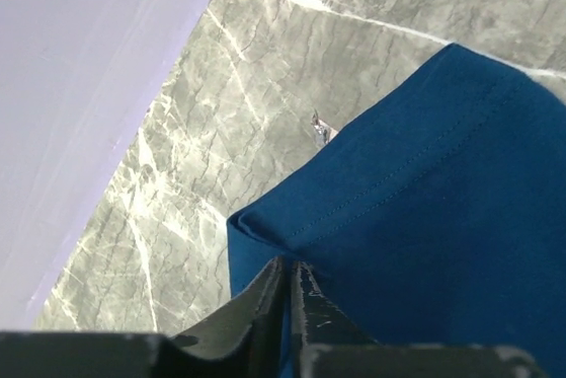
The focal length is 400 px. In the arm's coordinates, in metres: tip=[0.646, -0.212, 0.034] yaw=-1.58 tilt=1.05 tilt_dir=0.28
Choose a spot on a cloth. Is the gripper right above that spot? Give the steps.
Cloth: pixel (461, 217)
Where the gripper would land: (296, 269)
Gap right in the picture ≈ 0.061 m
Gap up in the picture ≈ 0.019 m
Picture right, in the arm's axes = (cos(yaw), sin(yaw)) = (cos(-1.58), sin(-1.58)) = (-0.009, -1.000)
Picture up, in the arm's axes = (-sin(yaw), cos(yaw)) = (1.000, -0.009)
Move = gap right × picture right + gap up × picture up = 0.061 × (-0.009, -1.000) + 0.019 × (1.000, -0.009) = (0.018, -0.061) m
New position = tip + move = (0.646, -0.212) + (0.018, -0.061) = (0.664, -0.273) m
Distance to move = √(0.018² + (-0.061)²) = 0.064 m
Lined up (within 0.02 m)? 0.064 ≥ 0.02, so no
